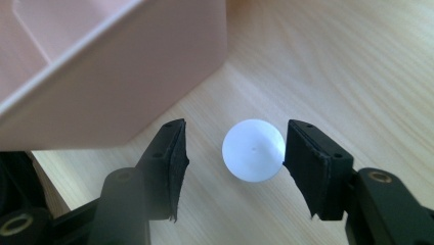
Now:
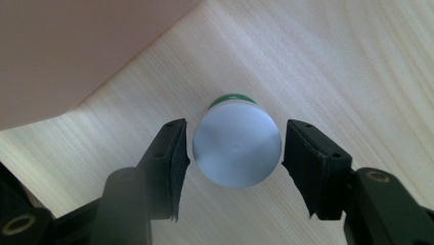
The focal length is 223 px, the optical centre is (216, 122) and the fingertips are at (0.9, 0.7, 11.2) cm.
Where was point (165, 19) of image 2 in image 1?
[194, 78]
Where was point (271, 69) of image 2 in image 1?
[274, 108]
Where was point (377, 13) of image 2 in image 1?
[342, 67]
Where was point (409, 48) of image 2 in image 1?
[372, 88]
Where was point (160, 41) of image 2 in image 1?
[192, 92]
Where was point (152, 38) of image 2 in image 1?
[185, 90]
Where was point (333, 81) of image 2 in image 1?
[321, 113]
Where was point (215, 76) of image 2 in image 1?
[232, 114]
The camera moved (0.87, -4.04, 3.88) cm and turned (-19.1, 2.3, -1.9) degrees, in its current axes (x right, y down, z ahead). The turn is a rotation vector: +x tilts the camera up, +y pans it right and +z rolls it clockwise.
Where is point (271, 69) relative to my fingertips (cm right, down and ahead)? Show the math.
Match in image 1: (274, 108)
Lens distortion: small
With the camera's turn undone = (274, 108) rotated by (19.1, -2.3, 1.9) degrees = (270, 31)
Shift in y = 31 - 69 = -38 px
Pixels from centre = 31 - 122 = -91 px
Depth = (focal length · move down - pixels from centre · move ahead) / shift = (223 · (-4.04) - (-91) · 3.88) / (-38) = (-900.92 - (-353.08)) / (-38) = -547.84 / (-38) = 14.4 cm
Right of the camera = (x - centre x) · depth / focal length = (271 - 216) · 14.4 / 223 = 3.6 cm
Down from the camera = (y - centre y) · depth / focal length = (69 - 122) · 14.4 / 223 = -3.4 cm
Offset = (right, down, depth) - fingertips = (3.6, -3.4, 14.4) - (0.9, 0.7, 11.2) = (2.7, -4.1, 3.2) cm
Is that point where the fingertips would close? no
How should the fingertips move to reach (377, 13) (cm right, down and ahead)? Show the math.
Match in image 1: (342, 67)
Lens distortion: small
With the camera's turn undone = (342, 67) rotated by (19.1, -2.3, 1.9) degrees = (351, -15)
Shift in y = -15 - 13 = -28 px
Pixels from centre = -15 - 122 = -137 px
Depth = (focal length · move down - pixels from centre · move ahead) / shift = (223 · (-4.04) - (-137) · 3.88) / (-28) = (-900.92 - (-531.56)) / (-28) = -369.36 / (-28) = 13.2 cm
Right of the camera = (x - centre x) · depth / focal length = (377 - 216) · 13.2 / 223 = 9.5 cm
Down from the camera = (y - centre y) · depth / focal length = (13 - 122) · 13.2 / 223 = -6.5 cm
Offset = (right, down, depth) - fingertips = (9.5, -6.5, 13.2) - (0.9, 0.7, 11.2) = (8.6, -7.2, 2.0) cm
Is that point where the fingertips would close? no
